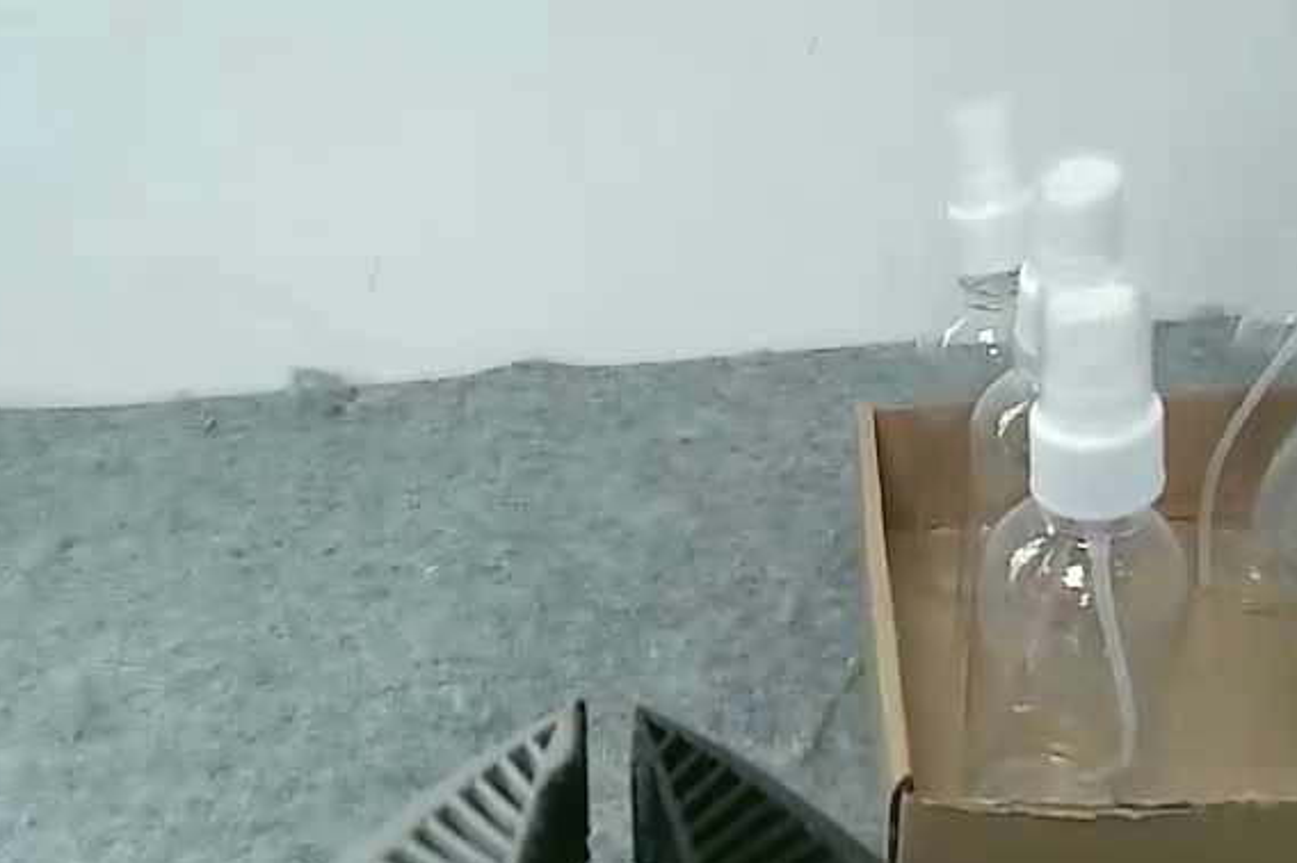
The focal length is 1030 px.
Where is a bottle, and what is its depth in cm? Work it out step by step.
Position in the image: (1083, 599)
Edges: (992, 534), (1181, 551)
Apparent span = sqrt((1181 - 992)^2 + (551 - 534)^2) = 190 px
Physical span: about 3.9 cm
Distance from the camera = focal length * physical span / apparent span = 1030 * 3.9 / 190 = 21.1 cm
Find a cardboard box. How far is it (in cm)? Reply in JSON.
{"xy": [1275, 804], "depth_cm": 20.5}
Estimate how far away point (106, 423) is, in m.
0.49
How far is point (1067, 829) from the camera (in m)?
0.21
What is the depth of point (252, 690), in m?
0.34
